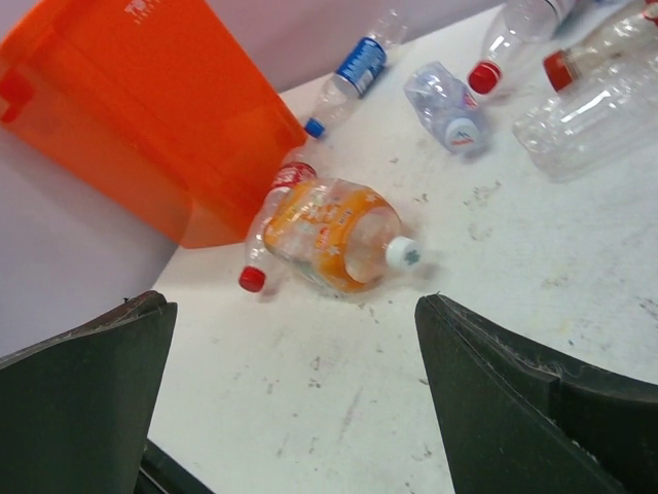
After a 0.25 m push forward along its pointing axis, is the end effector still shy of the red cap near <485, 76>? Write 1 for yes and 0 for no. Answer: 1
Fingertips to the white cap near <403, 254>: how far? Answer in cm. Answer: It measures 25 cm.
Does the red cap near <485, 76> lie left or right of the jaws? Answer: right
